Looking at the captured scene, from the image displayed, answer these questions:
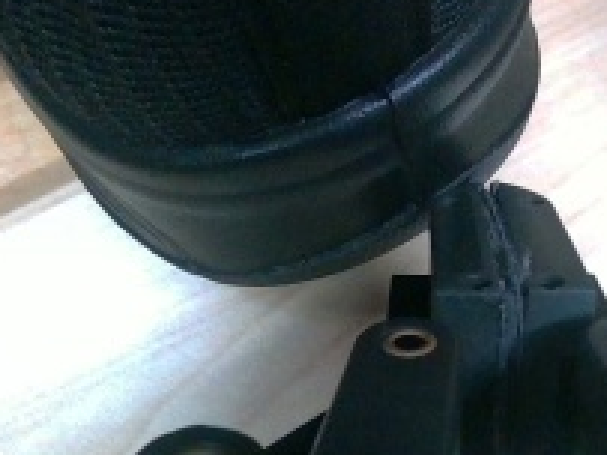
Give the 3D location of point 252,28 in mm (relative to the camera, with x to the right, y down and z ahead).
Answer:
(-6, -26, 85)

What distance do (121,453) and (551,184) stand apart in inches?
3.90

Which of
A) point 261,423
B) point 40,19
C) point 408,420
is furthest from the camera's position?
point 261,423

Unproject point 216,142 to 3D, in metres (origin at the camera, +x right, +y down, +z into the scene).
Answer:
(-0.012, -0.012, 0.098)

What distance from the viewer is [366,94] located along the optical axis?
9.8 centimetres

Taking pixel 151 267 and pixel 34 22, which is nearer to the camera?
pixel 34 22

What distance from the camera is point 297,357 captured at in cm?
12.8

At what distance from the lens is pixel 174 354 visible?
13.2 centimetres

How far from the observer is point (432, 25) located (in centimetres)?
9.5

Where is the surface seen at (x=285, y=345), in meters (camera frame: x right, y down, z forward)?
(-0.003, 0.023, 0.129)

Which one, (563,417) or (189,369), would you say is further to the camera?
(189,369)

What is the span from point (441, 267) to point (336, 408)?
0.026 m

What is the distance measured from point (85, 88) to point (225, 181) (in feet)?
0.073

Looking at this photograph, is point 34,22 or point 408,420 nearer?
point 408,420

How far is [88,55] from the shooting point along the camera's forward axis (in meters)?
0.089

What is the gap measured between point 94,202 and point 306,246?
0.166 ft

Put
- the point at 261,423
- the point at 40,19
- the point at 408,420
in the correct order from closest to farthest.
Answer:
the point at 408,420
the point at 40,19
the point at 261,423

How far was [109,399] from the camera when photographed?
0.132 metres

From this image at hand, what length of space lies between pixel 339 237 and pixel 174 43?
0.116ft

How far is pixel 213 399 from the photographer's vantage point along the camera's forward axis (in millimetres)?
129

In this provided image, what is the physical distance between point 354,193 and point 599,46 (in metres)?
0.071

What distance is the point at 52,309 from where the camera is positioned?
13.8 cm

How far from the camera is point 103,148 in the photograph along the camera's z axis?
0.330 feet
